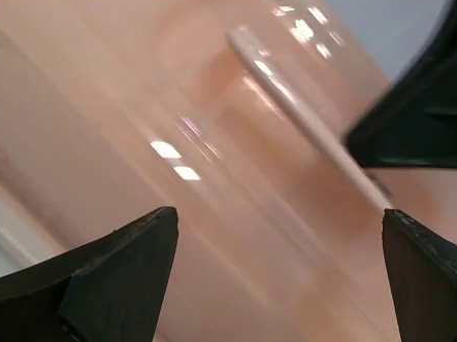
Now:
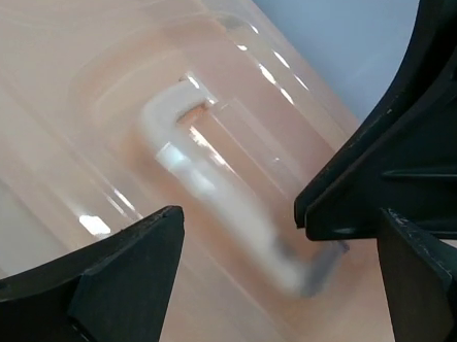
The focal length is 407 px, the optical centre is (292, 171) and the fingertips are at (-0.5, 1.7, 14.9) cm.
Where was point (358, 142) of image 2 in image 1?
[405, 81]
